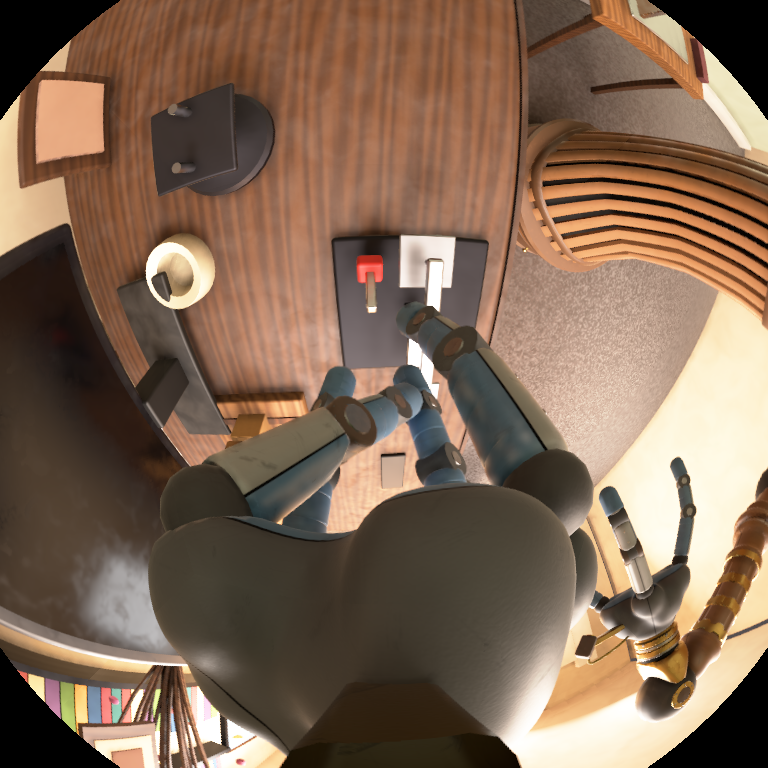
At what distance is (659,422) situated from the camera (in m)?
1.980

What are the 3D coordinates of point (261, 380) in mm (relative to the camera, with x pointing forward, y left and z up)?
(488, 228, 7)

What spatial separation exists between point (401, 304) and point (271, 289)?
19.6 centimetres

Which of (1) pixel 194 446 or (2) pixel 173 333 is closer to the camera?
(2) pixel 173 333

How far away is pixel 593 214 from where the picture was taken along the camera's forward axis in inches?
22.39

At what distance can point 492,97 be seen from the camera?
0.209m

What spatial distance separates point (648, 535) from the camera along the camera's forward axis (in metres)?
1.861

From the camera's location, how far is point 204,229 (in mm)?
302

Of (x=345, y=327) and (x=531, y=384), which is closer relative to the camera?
(x=345, y=327)

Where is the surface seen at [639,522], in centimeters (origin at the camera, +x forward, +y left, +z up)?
(205.9, -305.2, -165.4)

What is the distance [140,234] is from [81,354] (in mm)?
223

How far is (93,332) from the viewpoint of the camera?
207mm

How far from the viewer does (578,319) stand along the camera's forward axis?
1290 mm

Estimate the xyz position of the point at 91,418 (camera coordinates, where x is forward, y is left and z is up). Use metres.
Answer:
(0.203, 0.351, -0.041)

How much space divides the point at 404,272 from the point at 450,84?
279 millimetres

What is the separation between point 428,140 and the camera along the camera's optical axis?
10.15 inches

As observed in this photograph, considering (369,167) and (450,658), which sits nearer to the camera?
(450,658)

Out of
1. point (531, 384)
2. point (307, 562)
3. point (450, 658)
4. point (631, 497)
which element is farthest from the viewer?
point (631, 497)

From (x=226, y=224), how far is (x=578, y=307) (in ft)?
5.253

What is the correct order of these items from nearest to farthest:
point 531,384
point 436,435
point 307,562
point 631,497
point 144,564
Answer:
1. point 307,562
2. point 436,435
3. point 144,564
4. point 531,384
5. point 631,497

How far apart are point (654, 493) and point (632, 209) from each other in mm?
3280

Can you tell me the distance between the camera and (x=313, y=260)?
0.358 m
